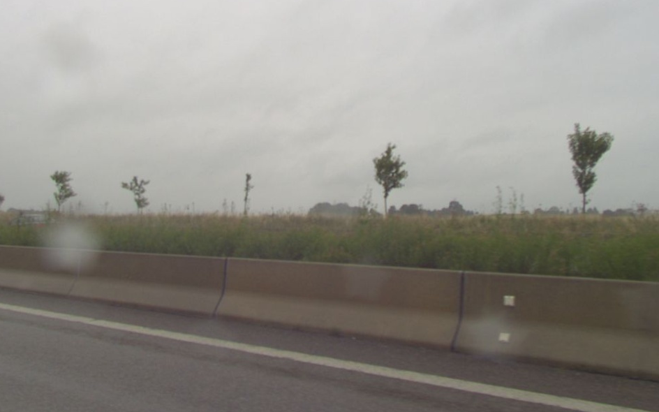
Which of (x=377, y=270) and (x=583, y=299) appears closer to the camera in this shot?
(x=583, y=299)

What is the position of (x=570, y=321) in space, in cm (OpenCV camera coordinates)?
(222, 104, 667)

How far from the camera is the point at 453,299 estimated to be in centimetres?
739

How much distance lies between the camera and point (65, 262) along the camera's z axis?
11679mm

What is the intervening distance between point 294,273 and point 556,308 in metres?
3.24

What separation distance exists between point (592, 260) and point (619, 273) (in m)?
0.43

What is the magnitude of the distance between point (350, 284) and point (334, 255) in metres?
0.89

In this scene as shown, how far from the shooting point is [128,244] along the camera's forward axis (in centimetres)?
1136

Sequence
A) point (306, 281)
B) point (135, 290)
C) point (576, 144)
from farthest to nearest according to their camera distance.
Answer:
1. point (576, 144)
2. point (135, 290)
3. point (306, 281)

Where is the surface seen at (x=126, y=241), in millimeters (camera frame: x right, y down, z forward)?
(-3489, 591, 11684)

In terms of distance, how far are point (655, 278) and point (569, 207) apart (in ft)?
76.5

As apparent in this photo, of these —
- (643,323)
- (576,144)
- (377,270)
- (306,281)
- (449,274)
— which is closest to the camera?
(643,323)

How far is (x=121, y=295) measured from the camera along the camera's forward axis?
34.4 ft

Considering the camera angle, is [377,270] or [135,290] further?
[135,290]

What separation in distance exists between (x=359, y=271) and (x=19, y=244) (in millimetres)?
8205

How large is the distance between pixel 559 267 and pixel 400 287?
1.66 meters

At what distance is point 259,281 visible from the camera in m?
9.13

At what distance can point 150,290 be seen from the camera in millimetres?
10276

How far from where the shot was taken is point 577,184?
3124 cm

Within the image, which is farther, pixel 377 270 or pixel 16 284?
pixel 16 284

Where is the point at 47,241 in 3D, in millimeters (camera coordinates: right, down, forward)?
(-5272, 656, 12608)

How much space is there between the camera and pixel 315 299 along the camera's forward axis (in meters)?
8.49

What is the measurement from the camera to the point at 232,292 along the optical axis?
30.5ft
